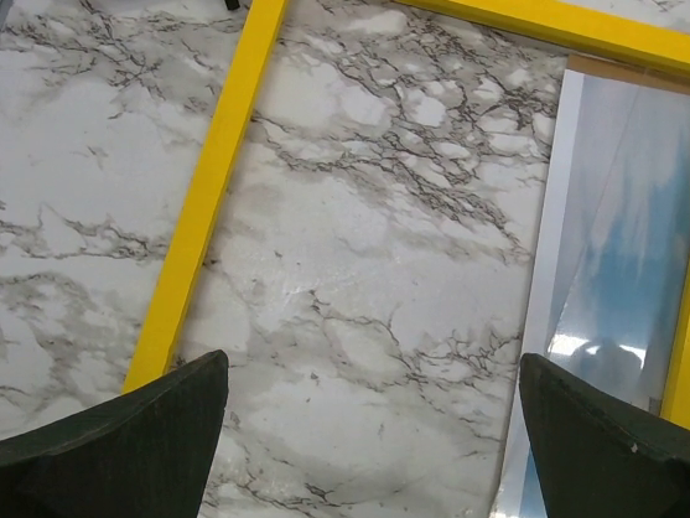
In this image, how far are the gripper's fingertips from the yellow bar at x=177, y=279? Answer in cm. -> 19.1 cm
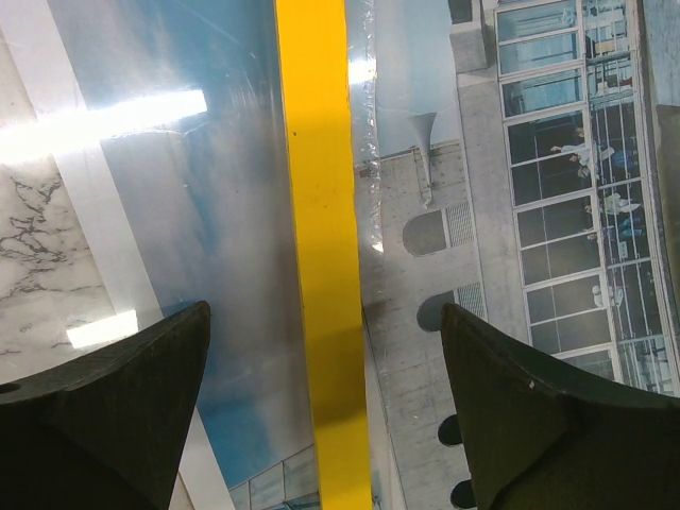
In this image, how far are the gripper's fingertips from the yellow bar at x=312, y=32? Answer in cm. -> 9.1 cm
